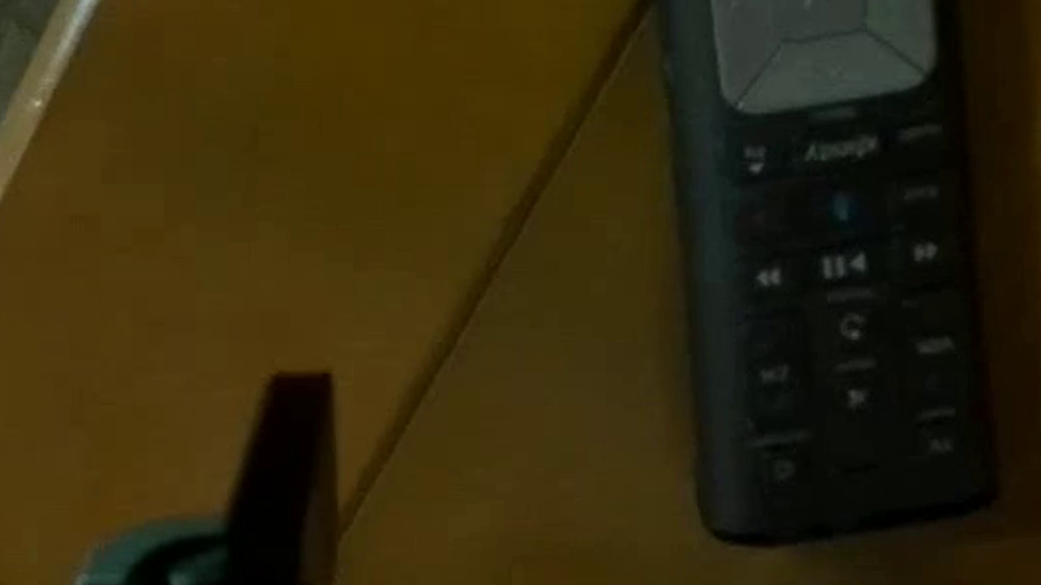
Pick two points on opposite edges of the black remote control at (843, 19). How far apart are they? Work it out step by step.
Real size ≈ 4.5 cm
Endpoints: (659, 35), (949, 11)
Size in pixels = √((949 − 659)² + (35 − 11)²) = 291 px
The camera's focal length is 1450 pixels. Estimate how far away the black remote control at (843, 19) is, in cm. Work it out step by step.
Distance = focal length × real size ÷ size in pixels = 1450 × 4.5 ÷ 291 = 22.4 cm
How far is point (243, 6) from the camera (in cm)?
24.4
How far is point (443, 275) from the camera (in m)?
0.258
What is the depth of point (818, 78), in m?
0.225
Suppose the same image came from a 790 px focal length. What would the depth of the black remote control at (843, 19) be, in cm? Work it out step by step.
Distance = focal length × real size ÷ size in pixels = 790 × 4.5 ÷ 291 = 12.2 cm
